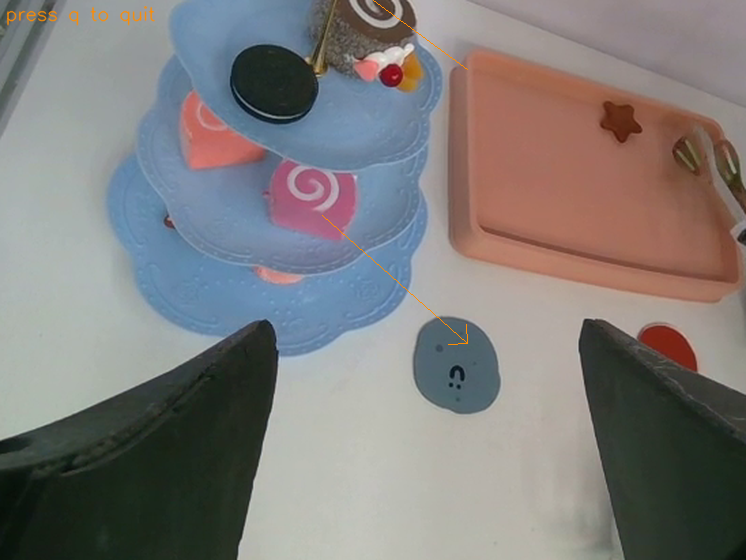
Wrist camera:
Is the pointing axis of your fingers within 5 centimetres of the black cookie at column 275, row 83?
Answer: no
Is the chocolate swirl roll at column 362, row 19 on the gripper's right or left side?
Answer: left
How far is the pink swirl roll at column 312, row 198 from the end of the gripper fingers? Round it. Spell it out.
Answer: twenty-five centimetres
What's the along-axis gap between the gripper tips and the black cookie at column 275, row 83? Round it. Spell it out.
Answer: nineteen centimetres
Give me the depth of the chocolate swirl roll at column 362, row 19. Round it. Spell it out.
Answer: thirty-two centimetres
